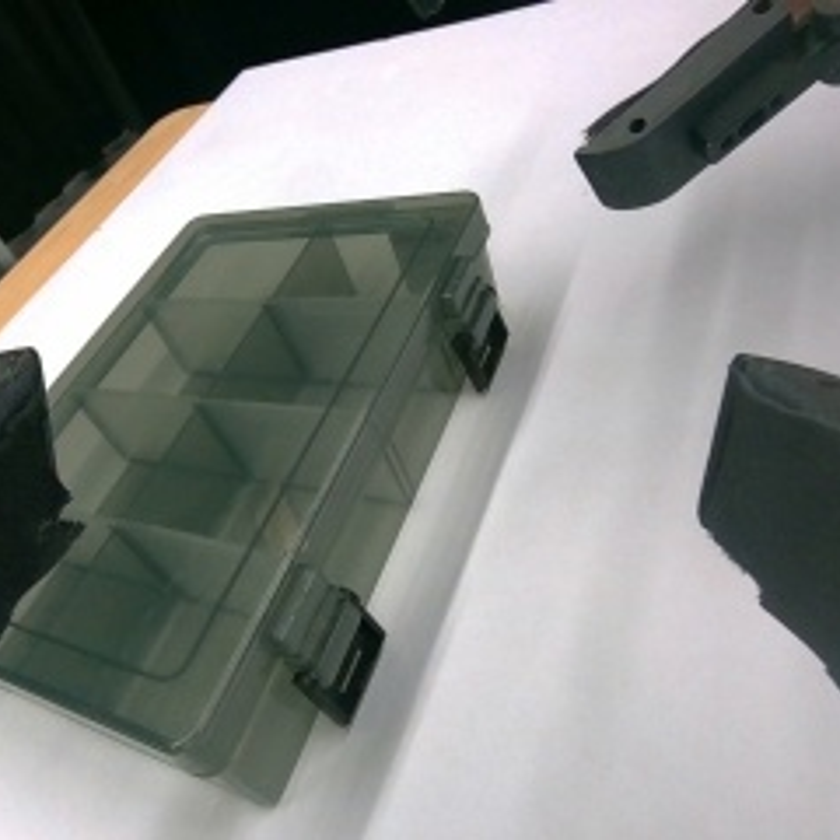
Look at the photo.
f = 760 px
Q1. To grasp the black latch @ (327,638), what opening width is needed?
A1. 0.025 meters

